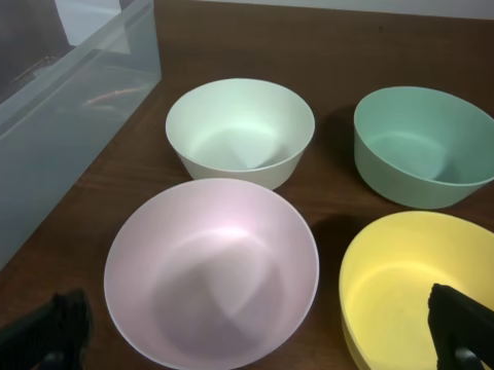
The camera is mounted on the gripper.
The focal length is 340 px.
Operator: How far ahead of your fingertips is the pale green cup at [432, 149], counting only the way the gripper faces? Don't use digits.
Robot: two hundred thirty-three millimetres
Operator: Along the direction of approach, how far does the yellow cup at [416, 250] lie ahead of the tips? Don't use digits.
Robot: one hundred nineteen millimetres
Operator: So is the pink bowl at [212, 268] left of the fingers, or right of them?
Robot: left
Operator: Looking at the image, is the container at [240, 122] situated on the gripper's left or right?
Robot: left
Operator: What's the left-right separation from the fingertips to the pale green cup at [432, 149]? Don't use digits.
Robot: one hundred seventy-two millimetres right
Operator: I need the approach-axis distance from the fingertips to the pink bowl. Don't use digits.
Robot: one hundred eighteen millimetres
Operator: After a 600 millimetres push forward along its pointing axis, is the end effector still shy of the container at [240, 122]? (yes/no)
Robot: no
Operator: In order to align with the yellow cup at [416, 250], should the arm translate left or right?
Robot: right
